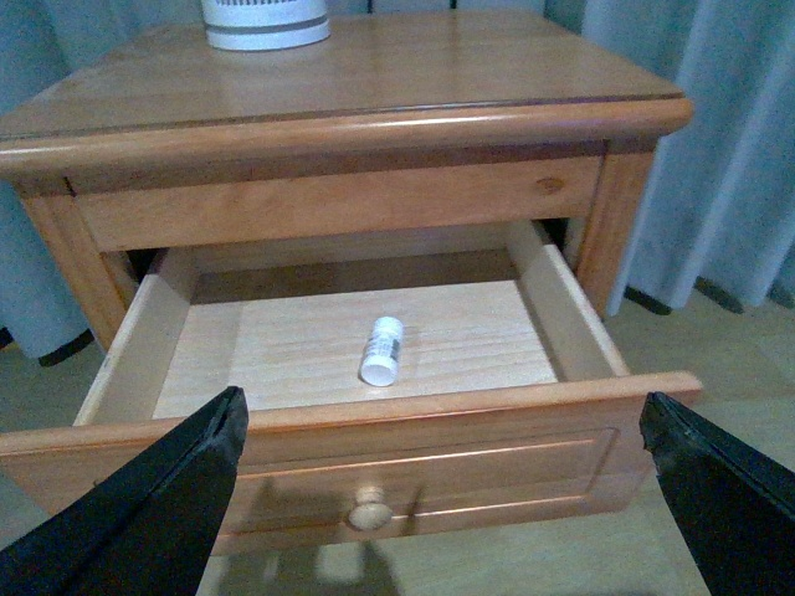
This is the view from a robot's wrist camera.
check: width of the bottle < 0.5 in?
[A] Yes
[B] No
[B] No
